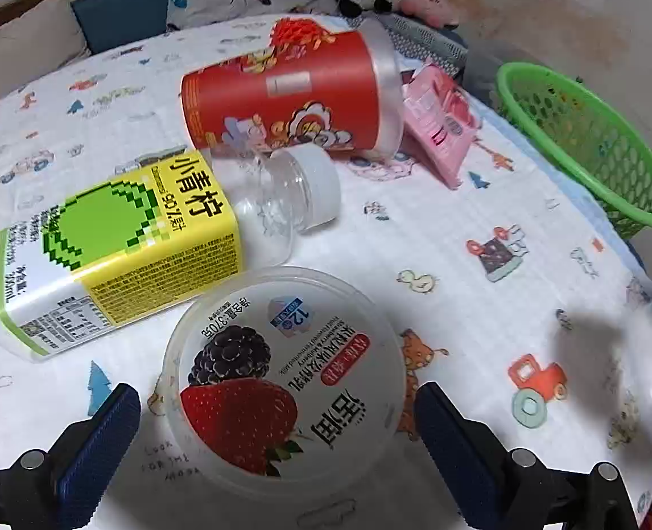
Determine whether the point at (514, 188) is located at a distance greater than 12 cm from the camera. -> yes
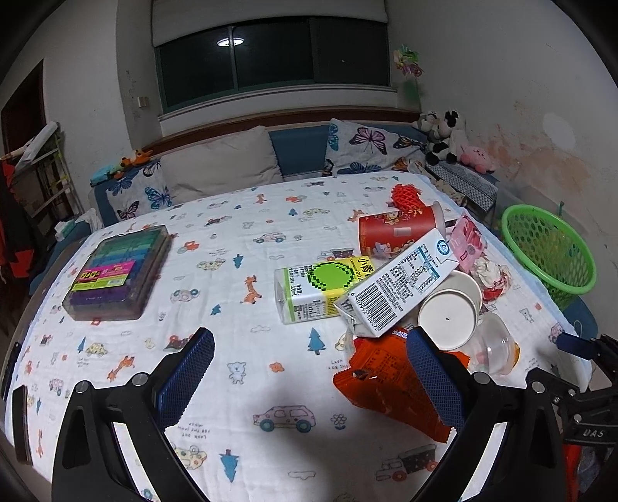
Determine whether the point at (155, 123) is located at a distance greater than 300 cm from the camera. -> no
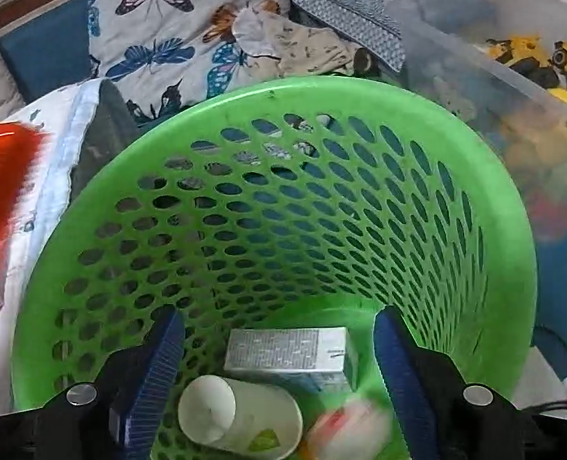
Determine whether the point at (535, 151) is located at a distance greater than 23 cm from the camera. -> yes
